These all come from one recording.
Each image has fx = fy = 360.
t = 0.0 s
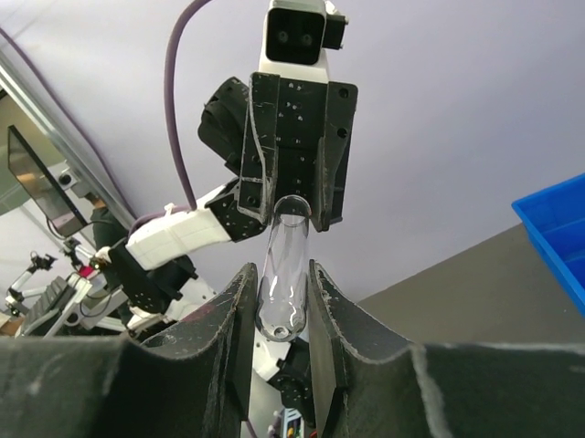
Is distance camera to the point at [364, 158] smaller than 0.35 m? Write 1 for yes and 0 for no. 0
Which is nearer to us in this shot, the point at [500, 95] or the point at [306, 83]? Looks like the point at [306, 83].
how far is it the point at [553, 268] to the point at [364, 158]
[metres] Just about 0.382 m.
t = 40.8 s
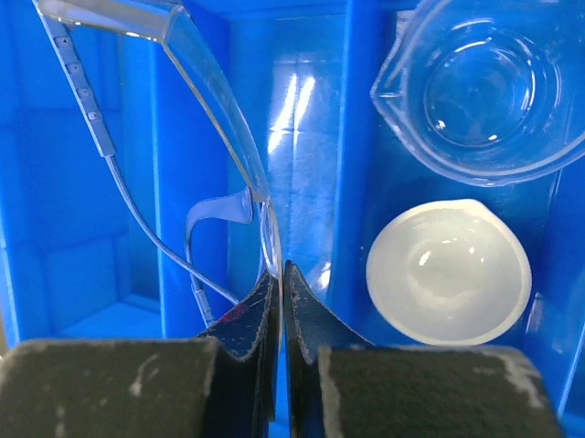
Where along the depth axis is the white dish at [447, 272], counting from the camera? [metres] Roughly 0.150 m from the viewpoint.
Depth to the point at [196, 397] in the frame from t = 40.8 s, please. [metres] The point at [196, 397] in the frame from t = 40.8 s sits about 0.031 m away.
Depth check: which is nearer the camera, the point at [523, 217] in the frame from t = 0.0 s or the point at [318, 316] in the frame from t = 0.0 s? It's the point at [318, 316] in the frame from t = 0.0 s.
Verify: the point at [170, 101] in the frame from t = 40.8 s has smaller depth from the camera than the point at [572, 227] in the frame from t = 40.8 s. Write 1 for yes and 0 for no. 0
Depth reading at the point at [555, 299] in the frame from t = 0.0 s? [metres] About 0.554 m from the camera.
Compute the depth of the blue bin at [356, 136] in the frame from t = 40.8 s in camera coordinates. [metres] Roughly 0.146 m.
